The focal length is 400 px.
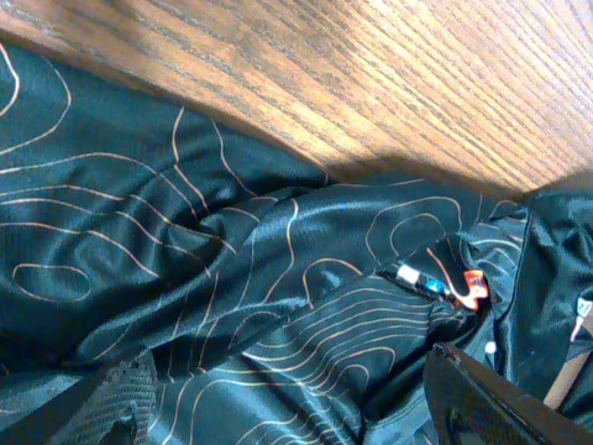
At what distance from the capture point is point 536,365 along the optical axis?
36.2 cm

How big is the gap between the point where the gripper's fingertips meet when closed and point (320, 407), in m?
0.19

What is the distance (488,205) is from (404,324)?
0.326 feet

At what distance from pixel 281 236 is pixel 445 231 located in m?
0.11

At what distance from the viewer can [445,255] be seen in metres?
0.28

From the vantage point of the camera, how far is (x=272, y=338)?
220 millimetres

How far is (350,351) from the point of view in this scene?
0.867 feet

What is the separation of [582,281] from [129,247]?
385 mm

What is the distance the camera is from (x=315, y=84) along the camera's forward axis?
0.20m

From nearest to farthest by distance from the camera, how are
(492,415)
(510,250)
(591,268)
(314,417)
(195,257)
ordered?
(492,415) < (195,257) < (314,417) < (510,250) < (591,268)

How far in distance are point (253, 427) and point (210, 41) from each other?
0.695ft

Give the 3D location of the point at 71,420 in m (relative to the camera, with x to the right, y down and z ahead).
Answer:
(-0.036, 0.031, 0.062)

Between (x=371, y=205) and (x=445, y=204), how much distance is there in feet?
0.18

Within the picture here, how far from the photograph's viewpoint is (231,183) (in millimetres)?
184

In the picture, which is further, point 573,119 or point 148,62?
point 573,119

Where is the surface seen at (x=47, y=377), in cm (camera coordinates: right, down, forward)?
(-10.0, 6.2, 15.8)

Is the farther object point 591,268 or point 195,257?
point 591,268

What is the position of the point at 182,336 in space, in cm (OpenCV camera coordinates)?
(-5.4, 5.4, 18.8)

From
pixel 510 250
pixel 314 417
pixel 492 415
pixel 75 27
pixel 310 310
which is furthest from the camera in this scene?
pixel 510 250

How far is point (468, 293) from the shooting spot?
29.4 cm

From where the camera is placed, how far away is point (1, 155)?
139mm

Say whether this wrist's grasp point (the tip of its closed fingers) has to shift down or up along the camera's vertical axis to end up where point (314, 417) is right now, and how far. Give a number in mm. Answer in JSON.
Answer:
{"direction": "down", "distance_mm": 94}

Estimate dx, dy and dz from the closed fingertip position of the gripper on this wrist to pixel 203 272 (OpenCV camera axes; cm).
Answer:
(-4.0, -1.1, 8.5)

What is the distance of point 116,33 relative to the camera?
15.0cm

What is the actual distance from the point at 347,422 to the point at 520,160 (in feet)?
0.73

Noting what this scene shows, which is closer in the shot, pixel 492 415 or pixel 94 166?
pixel 492 415

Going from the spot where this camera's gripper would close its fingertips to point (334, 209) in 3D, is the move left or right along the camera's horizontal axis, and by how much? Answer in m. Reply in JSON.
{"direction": "right", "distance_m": 0.021}
